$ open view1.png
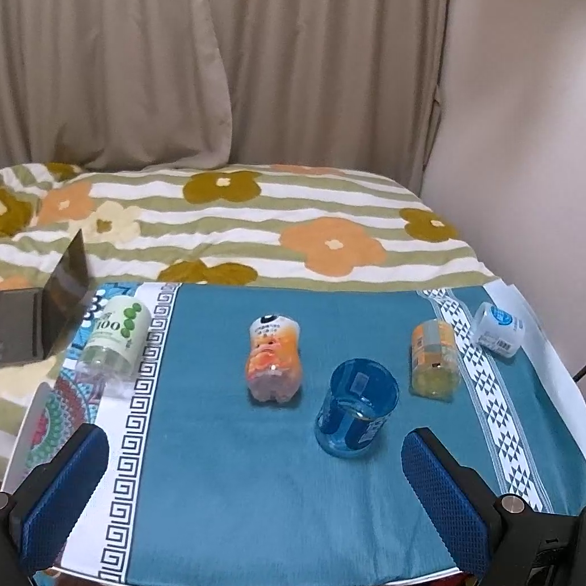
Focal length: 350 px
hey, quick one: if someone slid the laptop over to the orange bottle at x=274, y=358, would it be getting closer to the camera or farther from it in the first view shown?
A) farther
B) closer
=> B
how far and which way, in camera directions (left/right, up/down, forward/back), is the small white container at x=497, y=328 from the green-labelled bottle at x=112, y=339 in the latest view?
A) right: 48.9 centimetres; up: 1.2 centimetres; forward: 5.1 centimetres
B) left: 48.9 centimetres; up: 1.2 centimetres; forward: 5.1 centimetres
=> A
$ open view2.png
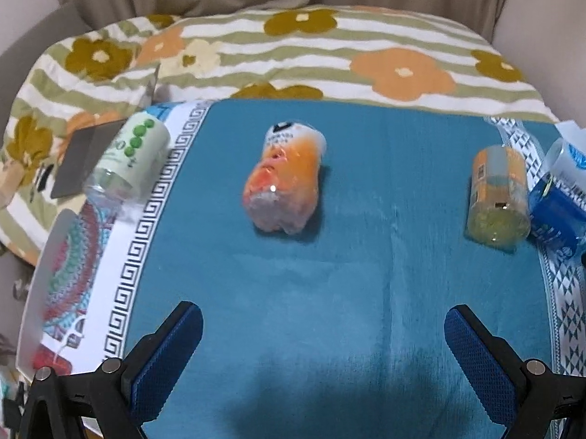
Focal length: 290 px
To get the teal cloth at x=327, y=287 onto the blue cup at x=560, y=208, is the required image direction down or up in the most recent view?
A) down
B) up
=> B
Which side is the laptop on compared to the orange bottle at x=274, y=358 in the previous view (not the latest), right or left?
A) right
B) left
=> B
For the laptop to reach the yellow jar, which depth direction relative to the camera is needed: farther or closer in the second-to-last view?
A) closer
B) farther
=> A
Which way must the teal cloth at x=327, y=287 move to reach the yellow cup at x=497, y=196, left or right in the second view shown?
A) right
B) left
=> A
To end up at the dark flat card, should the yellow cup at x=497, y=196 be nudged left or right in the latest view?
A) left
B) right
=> A
